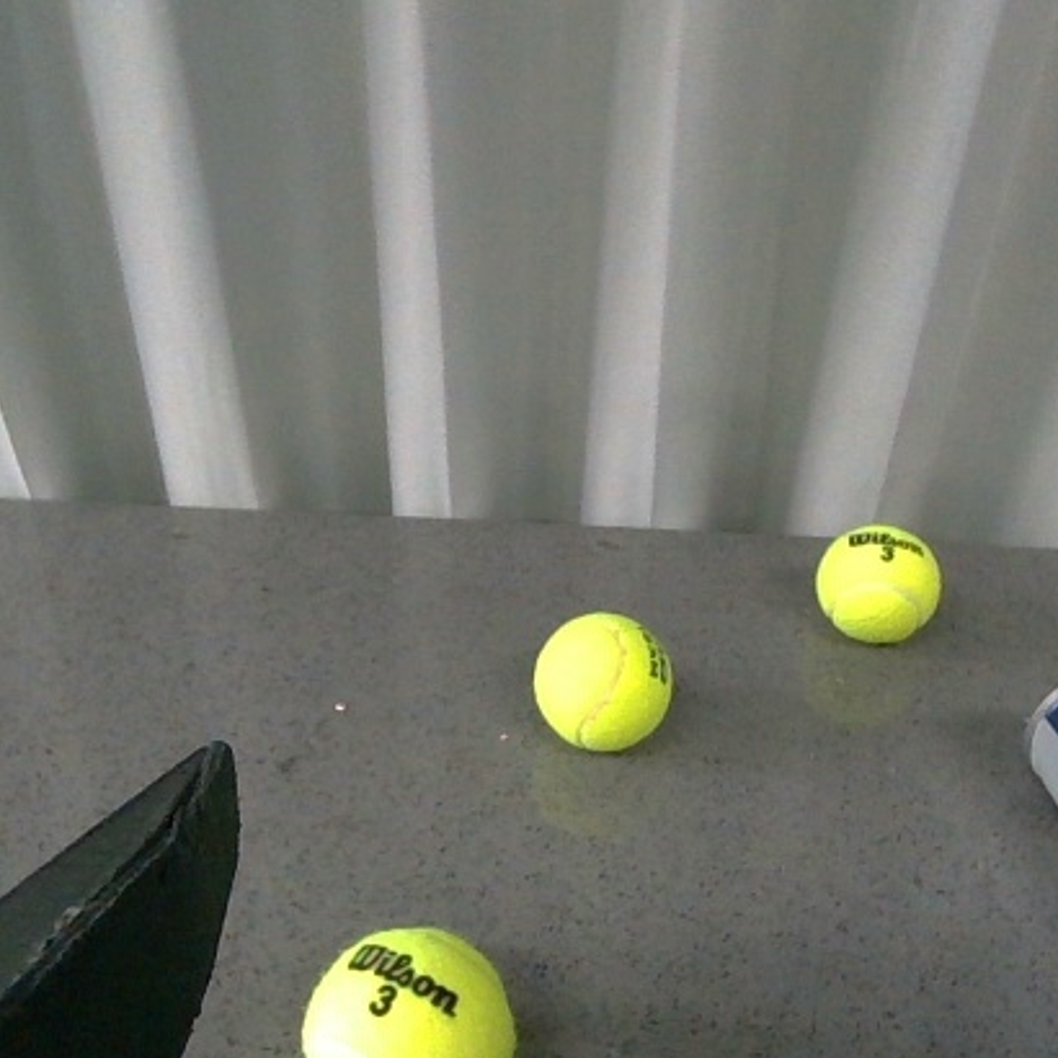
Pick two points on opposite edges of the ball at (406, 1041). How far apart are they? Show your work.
True size ≈ 6.9 cm
Edges: (300, 1041), (517, 1041)
Apparent size = 517 − 300 = 217 px
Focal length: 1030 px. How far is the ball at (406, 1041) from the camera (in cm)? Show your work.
Depth = focal length × true size / apparent size = 1030 × 6.9 / 217 = 32.8 cm
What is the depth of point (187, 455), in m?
0.695
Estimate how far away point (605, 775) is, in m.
0.496
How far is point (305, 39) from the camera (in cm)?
57.1
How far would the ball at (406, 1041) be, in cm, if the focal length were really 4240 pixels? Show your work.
Depth = focal length × true size / apparent size = 4240 × 6.9 / 217 = 134.8 cm
